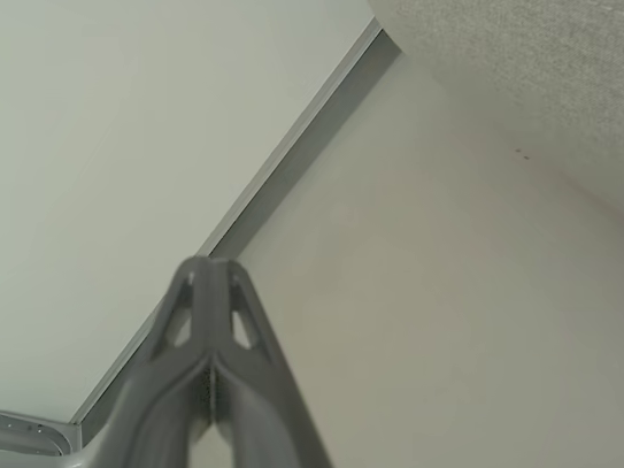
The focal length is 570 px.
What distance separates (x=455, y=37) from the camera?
32.7 centimetres

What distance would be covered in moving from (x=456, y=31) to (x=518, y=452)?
37.5cm

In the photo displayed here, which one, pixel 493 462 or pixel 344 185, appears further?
pixel 344 185

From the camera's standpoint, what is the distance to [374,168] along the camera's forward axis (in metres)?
0.800

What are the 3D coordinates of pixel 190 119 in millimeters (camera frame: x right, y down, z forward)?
(-163, -156, 756)

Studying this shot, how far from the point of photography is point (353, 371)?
68.9 cm

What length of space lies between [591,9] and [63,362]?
0.929 m

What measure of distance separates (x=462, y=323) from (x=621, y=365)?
0.149 metres

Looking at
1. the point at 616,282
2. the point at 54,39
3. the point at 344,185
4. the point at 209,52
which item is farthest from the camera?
the point at 344,185

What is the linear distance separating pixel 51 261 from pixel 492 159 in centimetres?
60.6

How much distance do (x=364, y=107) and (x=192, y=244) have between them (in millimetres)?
325

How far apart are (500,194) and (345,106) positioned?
33.6 centimetres

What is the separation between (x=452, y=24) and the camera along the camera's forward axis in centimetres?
32.1

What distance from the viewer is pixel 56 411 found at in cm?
99.1

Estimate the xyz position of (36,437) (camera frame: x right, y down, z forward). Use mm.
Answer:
(-514, 384, 968)

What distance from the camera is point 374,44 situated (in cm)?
90.3

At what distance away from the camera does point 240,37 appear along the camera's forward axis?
721mm

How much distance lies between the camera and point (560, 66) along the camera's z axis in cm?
25.8

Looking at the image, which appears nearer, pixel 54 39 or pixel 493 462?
pixel 493 462

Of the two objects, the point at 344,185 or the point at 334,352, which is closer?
the point at 334,352

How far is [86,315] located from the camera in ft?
2.898

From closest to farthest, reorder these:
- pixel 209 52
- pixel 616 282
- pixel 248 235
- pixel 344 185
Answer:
1. pixel 616 282
2. pixel 209 52
3. pixel 344 185
4. pixel 248 235

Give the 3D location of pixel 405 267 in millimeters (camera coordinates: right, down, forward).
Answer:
(106, 39, 695)
